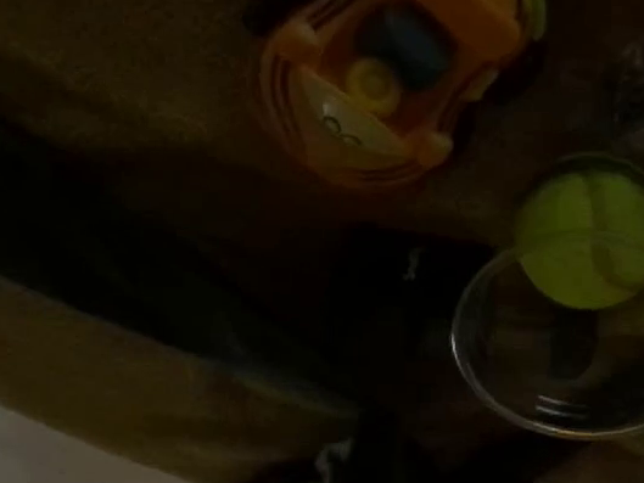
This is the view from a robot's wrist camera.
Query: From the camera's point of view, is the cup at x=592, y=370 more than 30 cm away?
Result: yes
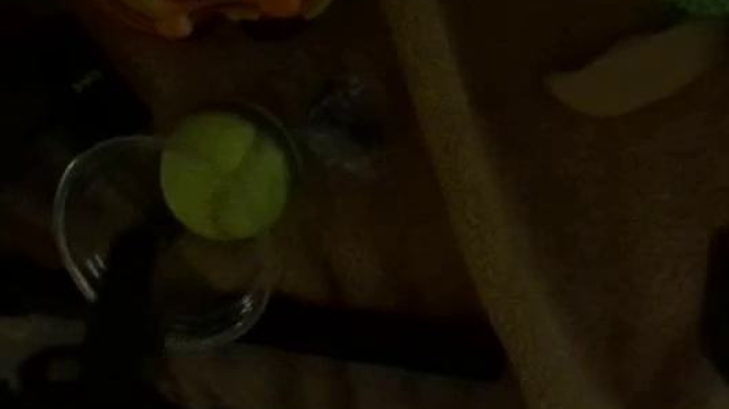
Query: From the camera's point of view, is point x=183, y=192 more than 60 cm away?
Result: no
